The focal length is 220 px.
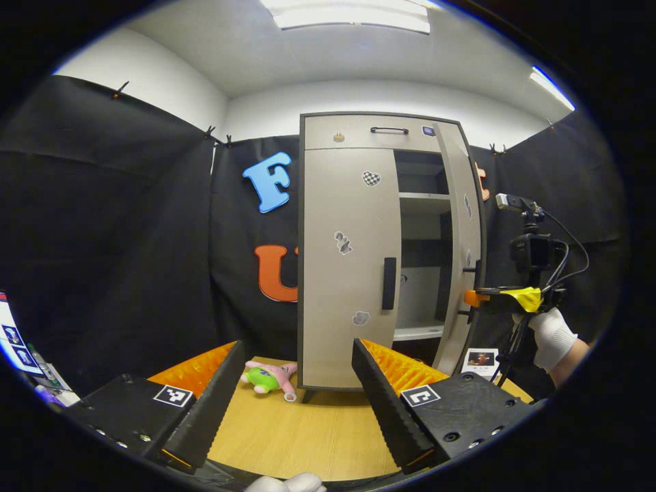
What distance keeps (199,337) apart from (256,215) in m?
0.746

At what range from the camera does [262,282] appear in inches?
38.65

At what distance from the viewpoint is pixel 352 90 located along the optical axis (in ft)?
4.355

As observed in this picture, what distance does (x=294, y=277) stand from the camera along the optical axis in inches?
38.72

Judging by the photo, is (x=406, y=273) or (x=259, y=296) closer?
(x=406, y=273)

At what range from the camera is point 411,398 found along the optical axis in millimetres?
66

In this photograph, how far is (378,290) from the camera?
522mm

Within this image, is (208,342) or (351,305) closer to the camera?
(351,305)

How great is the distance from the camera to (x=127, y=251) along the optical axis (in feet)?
1.862

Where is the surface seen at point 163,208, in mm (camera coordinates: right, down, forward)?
(-690, -186, 725)

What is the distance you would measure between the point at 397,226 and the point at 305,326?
1.211 feet

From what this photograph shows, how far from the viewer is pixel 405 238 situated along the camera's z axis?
2.562 ft

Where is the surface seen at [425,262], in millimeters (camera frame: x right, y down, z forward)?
(372, 67, 774)

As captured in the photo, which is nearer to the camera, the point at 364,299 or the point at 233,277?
the point at 364,299

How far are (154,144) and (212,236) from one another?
605 mm

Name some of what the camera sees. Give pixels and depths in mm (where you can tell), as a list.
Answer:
- wooden table (293,437)
- plush toy (270,378): 657 mm

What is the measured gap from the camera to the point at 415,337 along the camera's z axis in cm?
54.6

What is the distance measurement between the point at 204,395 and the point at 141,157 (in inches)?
39.73
